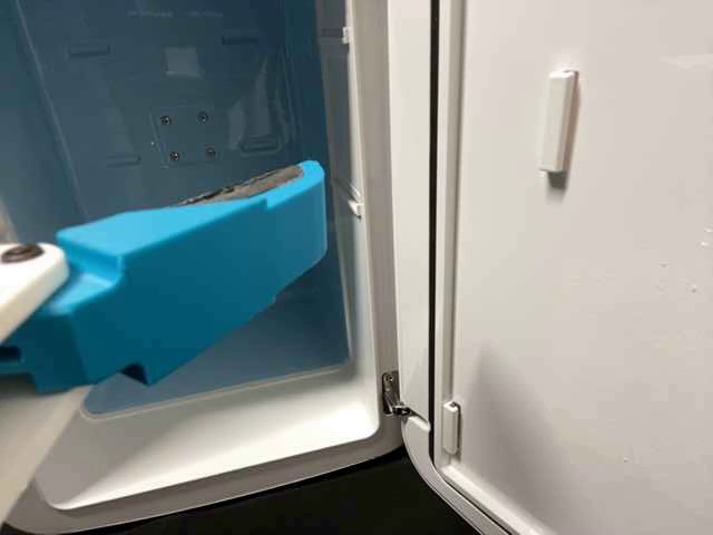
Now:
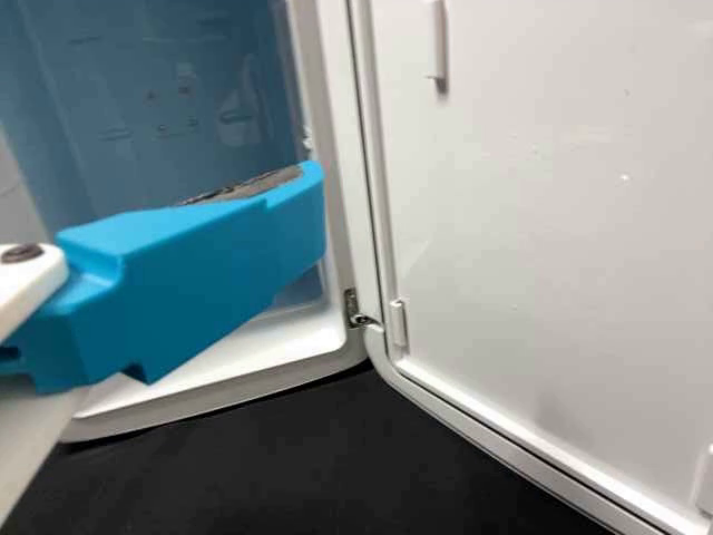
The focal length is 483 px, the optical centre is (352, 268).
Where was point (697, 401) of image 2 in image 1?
out of view
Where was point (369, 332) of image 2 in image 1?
[409, 425]
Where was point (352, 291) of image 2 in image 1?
[392, 375]
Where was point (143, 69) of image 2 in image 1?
[158, 90]
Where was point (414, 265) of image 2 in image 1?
[483, 373]
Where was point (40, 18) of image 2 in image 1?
[41, 26]
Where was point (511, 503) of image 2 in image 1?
out of view
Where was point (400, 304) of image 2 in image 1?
[456, 408]
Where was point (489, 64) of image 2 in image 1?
[640, 172]
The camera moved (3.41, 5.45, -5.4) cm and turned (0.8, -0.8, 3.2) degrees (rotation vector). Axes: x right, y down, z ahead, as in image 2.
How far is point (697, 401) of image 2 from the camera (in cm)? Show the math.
In image 1: out of view, so can't triangulate
Estimated depth ≈ 19.5 cm
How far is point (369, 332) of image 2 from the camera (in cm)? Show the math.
In image 1: (409, 425)
Lens distortion: small
Corrected for the turn = (409, 425) rotated by (-0.8, 0.8, -3.2) degrees = (425, 429)
Disparity in y = 429 - 332 = 97 px
Pixels from centre = 429 - 268 = 161 px
Depth = (focal length · move down - pixels from centre · move ahead) / disparity = (483 · 5.45 - 161 · (-5.4)) / 97 = (2632.35 - (-869.4)) / 97 = 3501.75 / 97 = 36.1 cm
